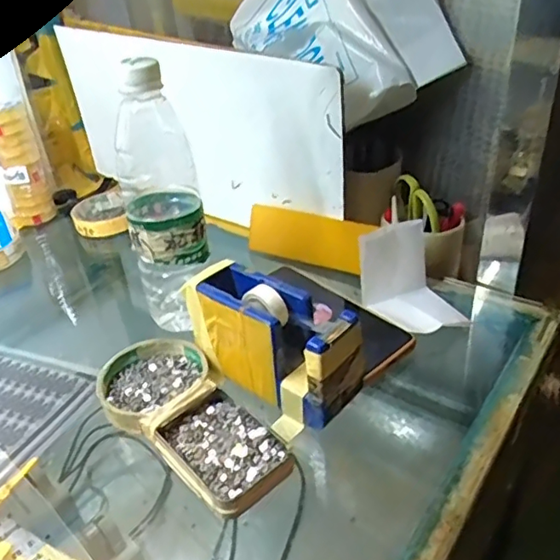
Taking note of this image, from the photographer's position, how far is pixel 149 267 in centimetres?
47.3

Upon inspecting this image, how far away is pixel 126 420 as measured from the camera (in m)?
0.405

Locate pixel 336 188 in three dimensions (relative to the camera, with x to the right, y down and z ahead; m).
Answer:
(0.056, -0.091, 0.556)

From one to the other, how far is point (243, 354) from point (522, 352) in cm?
22.7

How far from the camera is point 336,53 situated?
53.6 cm

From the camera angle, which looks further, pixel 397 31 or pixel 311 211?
pixel 311 211

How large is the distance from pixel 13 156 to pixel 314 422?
0.513m

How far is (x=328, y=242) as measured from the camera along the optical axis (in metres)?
0.574

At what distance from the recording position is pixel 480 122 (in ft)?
1.809

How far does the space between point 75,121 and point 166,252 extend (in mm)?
421

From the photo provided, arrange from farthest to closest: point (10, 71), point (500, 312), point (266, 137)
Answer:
1. point (10, 71)
2. point (266, 137)
3. point (500, 312)

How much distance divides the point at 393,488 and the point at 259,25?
51.0 cm

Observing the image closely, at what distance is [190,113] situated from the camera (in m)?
0.626

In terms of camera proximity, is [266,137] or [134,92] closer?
[134,92]

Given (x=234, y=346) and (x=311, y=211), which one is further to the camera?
(x=311, y=211)

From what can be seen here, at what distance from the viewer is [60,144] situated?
2.643 ft

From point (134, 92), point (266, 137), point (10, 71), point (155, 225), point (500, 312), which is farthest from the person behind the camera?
point (10, 71)

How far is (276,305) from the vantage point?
1.315 feet

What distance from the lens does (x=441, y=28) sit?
0.516 m

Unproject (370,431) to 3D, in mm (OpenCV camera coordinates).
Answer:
(99, 165, 611)

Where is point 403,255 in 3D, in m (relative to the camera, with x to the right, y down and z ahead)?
(0.113, -0.022, 0.514)

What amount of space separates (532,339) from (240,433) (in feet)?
0.846

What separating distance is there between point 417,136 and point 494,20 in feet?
0.520
